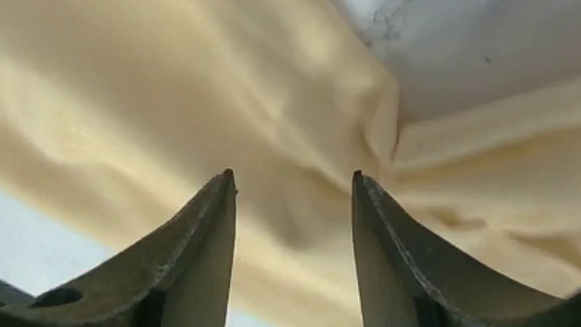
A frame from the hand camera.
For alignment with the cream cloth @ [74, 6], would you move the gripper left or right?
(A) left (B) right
A
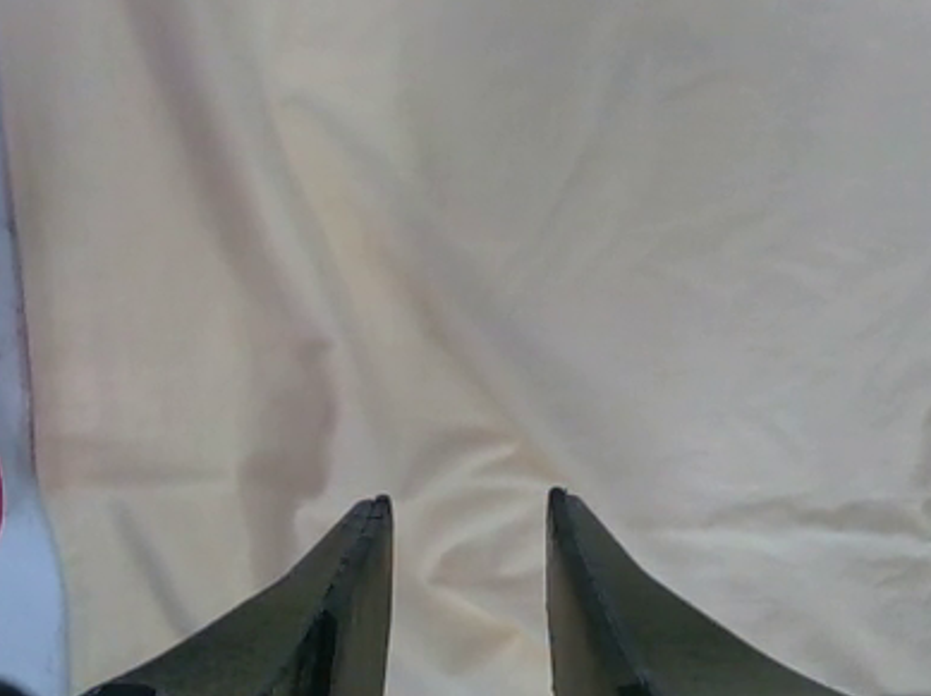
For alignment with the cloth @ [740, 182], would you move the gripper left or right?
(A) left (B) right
B
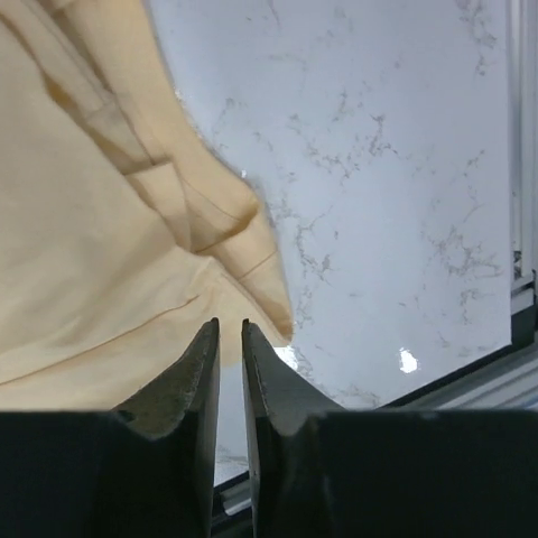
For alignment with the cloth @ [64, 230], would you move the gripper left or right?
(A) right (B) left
B
